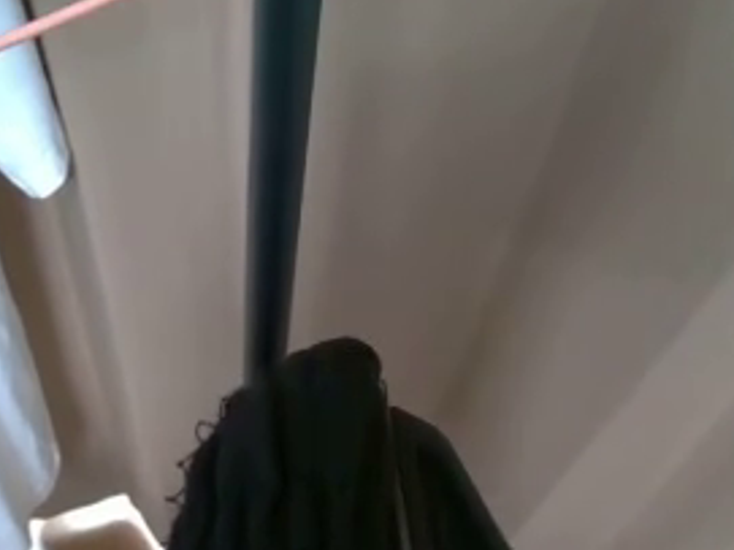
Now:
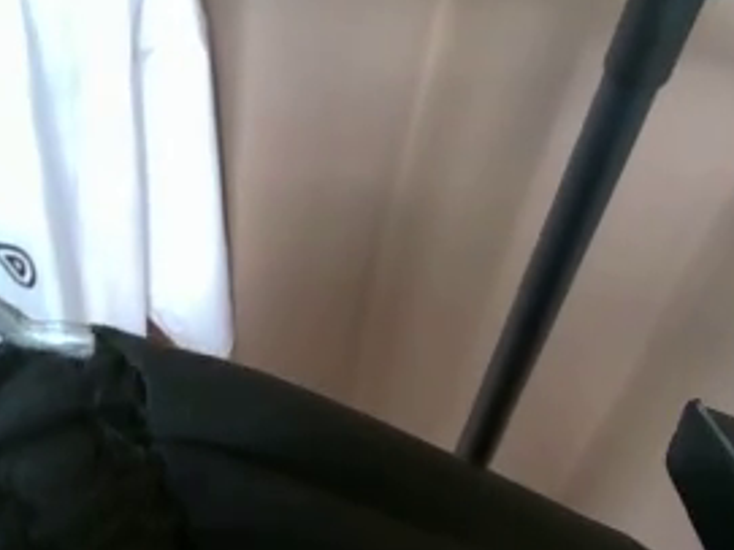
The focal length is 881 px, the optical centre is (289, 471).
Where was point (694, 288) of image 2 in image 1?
[608, 37]
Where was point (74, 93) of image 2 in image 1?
out of view
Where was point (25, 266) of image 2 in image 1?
out of view
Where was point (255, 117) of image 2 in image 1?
out of view
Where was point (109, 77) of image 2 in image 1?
out of view
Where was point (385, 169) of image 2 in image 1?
out of view
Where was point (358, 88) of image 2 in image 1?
out of view
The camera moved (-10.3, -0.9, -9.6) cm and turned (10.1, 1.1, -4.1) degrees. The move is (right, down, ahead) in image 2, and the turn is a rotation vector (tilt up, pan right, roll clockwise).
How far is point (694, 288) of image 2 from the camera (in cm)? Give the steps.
In image 1: (608, 37)
Lens distortion: small
Without the rotation = (608, 37) rotated by (-10.1, -1.1, 4.1) degrees = (592, 239)
Shift in x = 592 - 694 = -102 px
Pixels from centre = 592 - 289 = 303 px
Depth = (focal length * move right - pixels from centre * move ahead) / shift = (881 * (-10.3) - 303 * (-9.6)) / (-102) = (-9074.3 - (-2908.8)) / (-102) = -6165.5 / (-102) = 60.4 cm
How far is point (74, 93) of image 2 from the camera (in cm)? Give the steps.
In image 1: out of view, so can't triangulate
Depth by eye: about 50.3 cm
